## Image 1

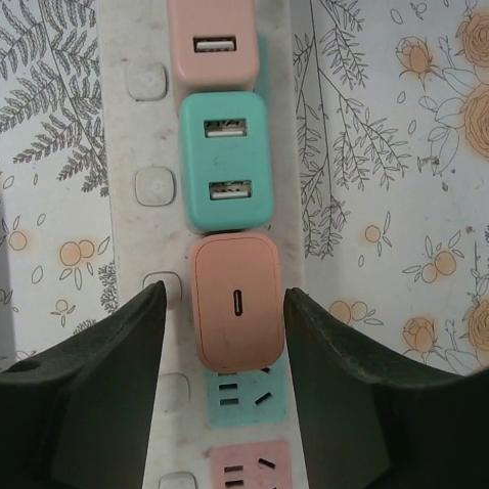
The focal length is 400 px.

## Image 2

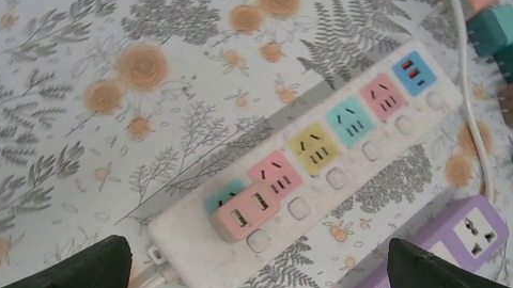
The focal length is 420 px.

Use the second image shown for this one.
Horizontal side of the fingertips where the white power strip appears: right
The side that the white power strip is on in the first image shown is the left.
